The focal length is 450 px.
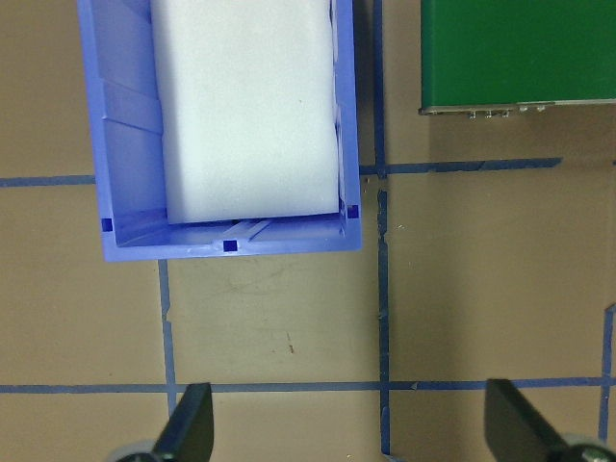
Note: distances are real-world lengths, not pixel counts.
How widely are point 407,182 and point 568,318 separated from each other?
0.734ft

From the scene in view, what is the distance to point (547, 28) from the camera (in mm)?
371

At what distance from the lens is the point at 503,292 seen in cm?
47.1

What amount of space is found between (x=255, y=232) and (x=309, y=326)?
0.156m

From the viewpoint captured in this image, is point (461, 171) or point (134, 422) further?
point (134, 422)

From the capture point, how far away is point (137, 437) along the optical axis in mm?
517

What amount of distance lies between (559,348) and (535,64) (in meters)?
0.295

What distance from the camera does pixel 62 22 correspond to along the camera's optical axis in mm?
461

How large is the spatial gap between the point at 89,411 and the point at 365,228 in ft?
1.255

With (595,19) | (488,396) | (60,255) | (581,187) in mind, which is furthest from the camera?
(60,255)

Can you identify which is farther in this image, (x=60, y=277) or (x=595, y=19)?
(x=60, y=277)

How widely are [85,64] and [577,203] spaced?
1.534 feet

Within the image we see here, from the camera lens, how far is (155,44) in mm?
425

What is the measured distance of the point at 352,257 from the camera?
0.475m

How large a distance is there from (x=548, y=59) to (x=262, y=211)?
0.936ft

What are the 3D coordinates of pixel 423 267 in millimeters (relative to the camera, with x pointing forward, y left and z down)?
(472, -119, 38)

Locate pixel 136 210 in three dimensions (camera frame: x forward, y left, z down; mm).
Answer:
(380, 150, -18)

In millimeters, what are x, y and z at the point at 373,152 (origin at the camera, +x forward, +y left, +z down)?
(460, -64, -82)

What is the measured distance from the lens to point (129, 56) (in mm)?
381

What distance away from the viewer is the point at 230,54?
0.424 meters

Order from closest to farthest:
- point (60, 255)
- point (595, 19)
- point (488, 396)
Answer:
1. point (488, 396)
2. point (595, 19)
3. point (60, 255)

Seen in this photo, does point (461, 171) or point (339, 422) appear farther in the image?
point (339, 422)

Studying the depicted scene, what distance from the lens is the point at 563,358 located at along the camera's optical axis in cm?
47.7
